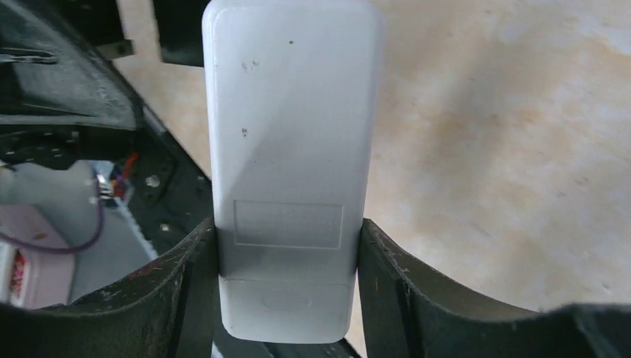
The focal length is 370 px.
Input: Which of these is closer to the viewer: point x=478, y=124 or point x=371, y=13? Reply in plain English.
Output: Of point x=478, y=124 and point x=371, y=13, nearest the camera position is point x=371, y=13.
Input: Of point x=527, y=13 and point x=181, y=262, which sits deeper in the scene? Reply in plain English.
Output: From the camera's viewpoint, the farther of point x=527, y=13 and point x=181, y=262 is point x=527, y=13.
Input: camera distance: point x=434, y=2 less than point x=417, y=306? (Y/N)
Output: N
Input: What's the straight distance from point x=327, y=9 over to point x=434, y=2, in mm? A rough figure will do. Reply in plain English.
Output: The vector from point x=327, y=9 to point x=434, y=2 has a length of 191 mm.
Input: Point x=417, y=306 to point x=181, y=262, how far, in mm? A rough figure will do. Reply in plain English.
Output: The real-world distance between point x=417, y=306 and point x=181, y=262 is approximately 59 mm.
